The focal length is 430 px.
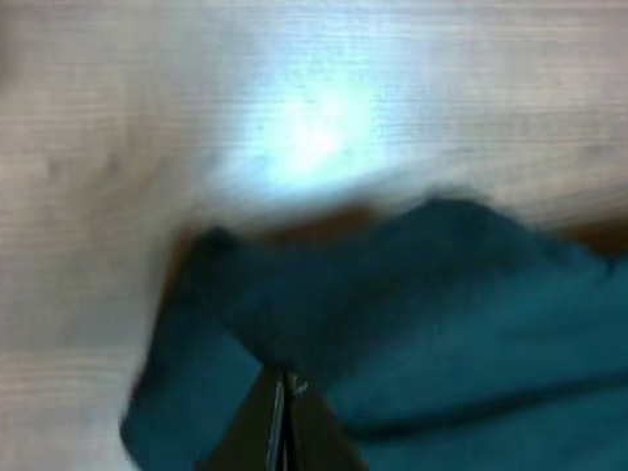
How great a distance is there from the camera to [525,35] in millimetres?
284

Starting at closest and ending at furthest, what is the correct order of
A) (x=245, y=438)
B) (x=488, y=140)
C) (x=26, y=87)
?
(x=245, y=438) < (x=26, y=87) < (x=488, y=140)

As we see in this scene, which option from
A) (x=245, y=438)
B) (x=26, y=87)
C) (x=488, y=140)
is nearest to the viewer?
(x=245, y=438)

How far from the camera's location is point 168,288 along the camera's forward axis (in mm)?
268

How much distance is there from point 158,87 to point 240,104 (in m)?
0.049

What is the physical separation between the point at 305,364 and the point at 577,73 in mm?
264

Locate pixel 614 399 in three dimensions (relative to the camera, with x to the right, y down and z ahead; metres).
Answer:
(0.216, 0.118, 0.316)

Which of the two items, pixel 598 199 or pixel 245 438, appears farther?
pixel 598 199

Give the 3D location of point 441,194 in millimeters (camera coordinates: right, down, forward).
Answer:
(85, -28, 292)

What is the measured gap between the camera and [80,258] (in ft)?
0.834

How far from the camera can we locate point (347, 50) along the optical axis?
0.867 feet

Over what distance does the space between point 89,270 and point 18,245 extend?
0.143ft

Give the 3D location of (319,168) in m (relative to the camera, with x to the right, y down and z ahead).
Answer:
(0.003, -0.043, 0.273)

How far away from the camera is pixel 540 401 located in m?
0.307

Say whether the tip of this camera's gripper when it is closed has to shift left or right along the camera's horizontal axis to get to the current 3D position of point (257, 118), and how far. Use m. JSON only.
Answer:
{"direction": "left", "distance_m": 0.028}

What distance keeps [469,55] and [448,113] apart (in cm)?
3.8

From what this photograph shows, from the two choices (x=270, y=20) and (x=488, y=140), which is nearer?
(x=270, y=20)

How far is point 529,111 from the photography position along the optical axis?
29.4cm

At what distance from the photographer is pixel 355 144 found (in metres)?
0.275

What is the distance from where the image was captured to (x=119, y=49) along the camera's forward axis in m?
0.239

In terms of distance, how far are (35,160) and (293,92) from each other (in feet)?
0.523

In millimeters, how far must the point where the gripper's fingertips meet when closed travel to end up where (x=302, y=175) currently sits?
191

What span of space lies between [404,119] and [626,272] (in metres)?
0.178

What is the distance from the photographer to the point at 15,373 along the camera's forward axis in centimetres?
25.8

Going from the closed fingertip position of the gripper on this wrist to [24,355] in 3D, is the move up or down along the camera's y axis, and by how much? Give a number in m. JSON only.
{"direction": "down", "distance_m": 0.042}

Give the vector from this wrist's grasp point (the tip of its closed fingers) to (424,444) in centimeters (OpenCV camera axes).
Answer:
(8.1, 10.6, 19.4)
